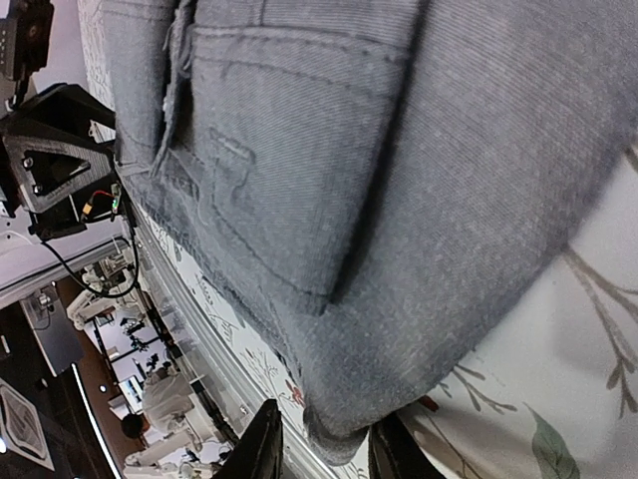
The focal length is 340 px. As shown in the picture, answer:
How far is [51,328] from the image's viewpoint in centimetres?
80.8

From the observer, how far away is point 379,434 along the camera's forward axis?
7.0 cm

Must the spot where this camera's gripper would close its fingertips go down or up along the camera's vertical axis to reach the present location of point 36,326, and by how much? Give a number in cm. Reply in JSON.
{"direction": "down", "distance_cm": 22.0}

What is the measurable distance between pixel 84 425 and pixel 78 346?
3.966 metres

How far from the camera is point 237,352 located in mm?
215

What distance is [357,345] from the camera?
0.216ft

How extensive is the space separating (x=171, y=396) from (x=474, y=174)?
2.959 m

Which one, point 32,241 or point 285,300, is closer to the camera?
point 285,300

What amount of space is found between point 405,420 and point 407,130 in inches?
3.14

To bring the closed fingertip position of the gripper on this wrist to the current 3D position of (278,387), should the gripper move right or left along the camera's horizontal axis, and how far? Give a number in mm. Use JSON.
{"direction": "left", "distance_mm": 25}

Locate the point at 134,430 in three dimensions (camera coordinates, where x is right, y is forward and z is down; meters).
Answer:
(-1.574, 2.254, 1.624)

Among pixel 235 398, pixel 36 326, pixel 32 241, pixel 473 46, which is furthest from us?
pixel 36 326

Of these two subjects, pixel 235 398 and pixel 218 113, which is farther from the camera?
pixel 235 398

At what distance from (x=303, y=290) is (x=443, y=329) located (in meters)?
0.029

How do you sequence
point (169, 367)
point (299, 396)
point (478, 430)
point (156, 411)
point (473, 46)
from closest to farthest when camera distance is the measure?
point (473, 46)
point (478, 430)
point (299, 396)
point (156, 411)
point (169, 367)

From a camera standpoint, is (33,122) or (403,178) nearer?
(403,178)

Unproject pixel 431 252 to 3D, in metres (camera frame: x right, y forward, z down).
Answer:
(0.016, 0.048, 0.002)

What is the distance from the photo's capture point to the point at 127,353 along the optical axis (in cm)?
336.1

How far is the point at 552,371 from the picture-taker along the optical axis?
4.5 cm

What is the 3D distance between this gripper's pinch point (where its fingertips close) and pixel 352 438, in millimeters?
15

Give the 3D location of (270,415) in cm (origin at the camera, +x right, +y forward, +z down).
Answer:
(-1.3, 8.1, 4.7)

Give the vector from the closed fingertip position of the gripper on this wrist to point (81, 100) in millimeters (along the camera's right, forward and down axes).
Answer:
(-169, 90, -148)

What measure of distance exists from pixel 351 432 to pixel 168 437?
42.02 inches

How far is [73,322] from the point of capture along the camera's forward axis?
1.114 metres

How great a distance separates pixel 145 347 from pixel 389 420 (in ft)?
13.493

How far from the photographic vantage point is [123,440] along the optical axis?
10.462 feet

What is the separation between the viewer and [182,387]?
8.116 ft
